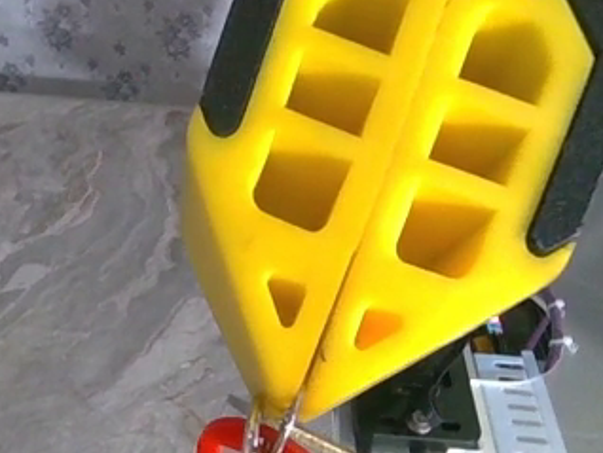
Q: Is the surface at column 91, row 55 nearer the camera than the surface at column 374, row 281 is? (Y/N)
A: N
Q: Is the surface at column 435, row 323 nearer the camera than the surface at column 101, row 251 is? (Y/N)
A: Y
Q: For this image, is the surface at column 378, row 103 less than 200 mm away from the camera? (Y/N)
A: Y
Q: How far back from the lens is the surface at column 302, row 33 in mm? Roughly is fine. Digits only.
A: 93
Q: i need the depth for the surface at column 543, row 33
Use mm. Roughly is fine. Digits only.
A: 96
